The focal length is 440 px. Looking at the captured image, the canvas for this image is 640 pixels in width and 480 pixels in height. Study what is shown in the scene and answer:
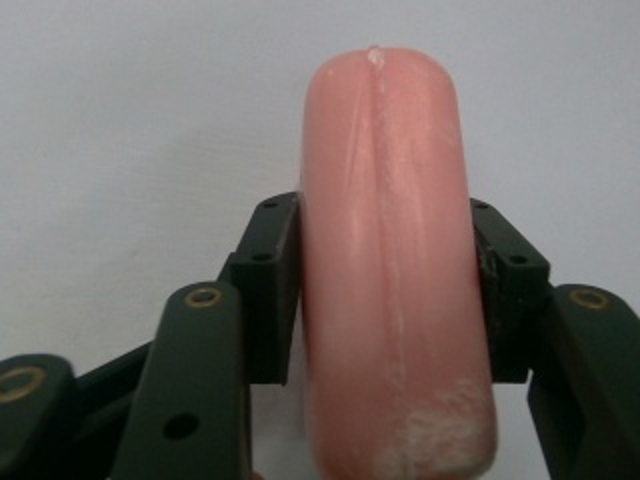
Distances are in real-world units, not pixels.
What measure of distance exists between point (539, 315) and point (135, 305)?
0.312 ft

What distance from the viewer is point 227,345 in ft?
0.210

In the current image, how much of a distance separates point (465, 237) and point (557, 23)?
0.403 feet

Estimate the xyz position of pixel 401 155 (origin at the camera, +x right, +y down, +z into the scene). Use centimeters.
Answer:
(1.6, -1.6, 8.3)

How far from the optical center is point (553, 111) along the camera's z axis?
143 mm

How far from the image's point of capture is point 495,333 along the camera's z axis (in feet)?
0.256

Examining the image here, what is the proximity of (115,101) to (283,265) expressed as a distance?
0.278 ft

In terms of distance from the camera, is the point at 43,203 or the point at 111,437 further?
the point at 43,203

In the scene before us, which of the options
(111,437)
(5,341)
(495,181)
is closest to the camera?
(111,437)

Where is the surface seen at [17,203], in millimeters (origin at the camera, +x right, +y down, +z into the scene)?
(-80, -10, 118)

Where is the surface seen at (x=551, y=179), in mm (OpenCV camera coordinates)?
(75, -20, 137)

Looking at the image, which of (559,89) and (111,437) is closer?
(111,437)

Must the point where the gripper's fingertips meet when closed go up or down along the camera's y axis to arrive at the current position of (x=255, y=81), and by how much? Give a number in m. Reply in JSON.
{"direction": "up", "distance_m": 0.044}

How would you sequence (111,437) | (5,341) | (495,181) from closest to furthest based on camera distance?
1. (111,437)
2. (5,341)
3. (495,181)

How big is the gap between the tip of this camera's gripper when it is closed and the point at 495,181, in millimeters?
54

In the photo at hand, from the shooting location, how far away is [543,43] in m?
0.151

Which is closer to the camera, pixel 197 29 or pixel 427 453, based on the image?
pixel 427 453

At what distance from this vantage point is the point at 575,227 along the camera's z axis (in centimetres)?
13.3

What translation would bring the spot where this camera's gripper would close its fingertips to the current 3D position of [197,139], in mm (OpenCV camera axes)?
(-46, -25, 21)

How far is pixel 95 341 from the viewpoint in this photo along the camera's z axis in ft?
0.365

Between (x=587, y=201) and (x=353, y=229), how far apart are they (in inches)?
3.89

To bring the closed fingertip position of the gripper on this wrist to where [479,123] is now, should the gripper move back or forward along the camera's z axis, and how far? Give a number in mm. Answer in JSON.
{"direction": "forward", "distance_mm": 32}

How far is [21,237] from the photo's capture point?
11.6cm

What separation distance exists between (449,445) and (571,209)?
0.099 meters

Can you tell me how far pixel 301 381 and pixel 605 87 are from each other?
14.5cm

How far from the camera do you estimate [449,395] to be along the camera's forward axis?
70 millimetres

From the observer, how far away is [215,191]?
0.125 metres
